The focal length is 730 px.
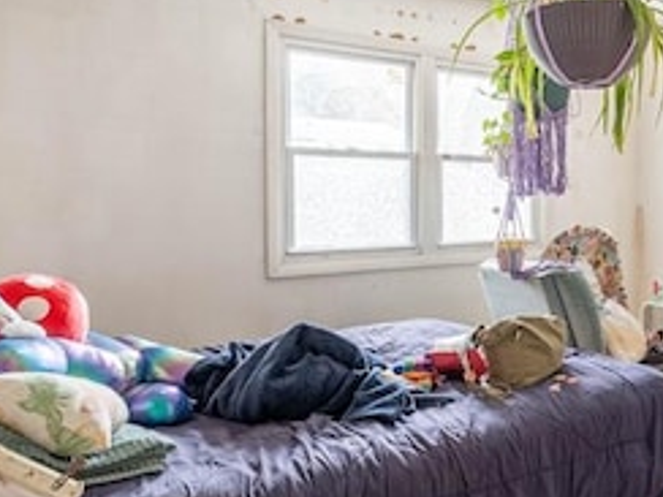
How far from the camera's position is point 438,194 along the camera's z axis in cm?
408

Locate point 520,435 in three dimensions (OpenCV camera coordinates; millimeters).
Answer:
(494, 489, 1866)

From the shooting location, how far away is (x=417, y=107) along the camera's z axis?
13.2ft

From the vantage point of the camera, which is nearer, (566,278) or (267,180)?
(566,278)

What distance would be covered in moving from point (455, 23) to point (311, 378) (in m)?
2.67

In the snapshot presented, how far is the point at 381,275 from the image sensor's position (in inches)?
156

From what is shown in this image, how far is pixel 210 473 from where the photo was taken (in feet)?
5.62

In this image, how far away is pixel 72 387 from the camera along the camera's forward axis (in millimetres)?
1775

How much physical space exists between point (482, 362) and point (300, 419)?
0.54 metres

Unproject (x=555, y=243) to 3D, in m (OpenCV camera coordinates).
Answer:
(1.20, -0.03, 3.77)

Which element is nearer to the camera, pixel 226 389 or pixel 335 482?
pixel 335 482

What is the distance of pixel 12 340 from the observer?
2.06 meters

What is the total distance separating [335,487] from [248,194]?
217 centimetres

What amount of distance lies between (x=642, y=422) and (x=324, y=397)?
918 millimetres

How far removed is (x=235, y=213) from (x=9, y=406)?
1995 mm

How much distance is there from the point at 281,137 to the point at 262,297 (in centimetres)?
77

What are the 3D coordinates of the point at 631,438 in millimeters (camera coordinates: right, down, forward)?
(869, 561, 2004)

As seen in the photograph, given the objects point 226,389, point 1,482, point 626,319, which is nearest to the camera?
point 1,482

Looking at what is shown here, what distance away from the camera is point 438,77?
4.07m

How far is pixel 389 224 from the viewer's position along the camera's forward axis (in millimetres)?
4033

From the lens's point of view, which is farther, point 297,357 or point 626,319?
point 626,319

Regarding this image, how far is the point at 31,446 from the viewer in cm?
172

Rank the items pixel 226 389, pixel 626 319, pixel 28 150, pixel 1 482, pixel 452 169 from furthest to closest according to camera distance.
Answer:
pixel 452 169 → pixel 28 150 → pixel 626 319 → pixel 226 389 → pixel 1 482
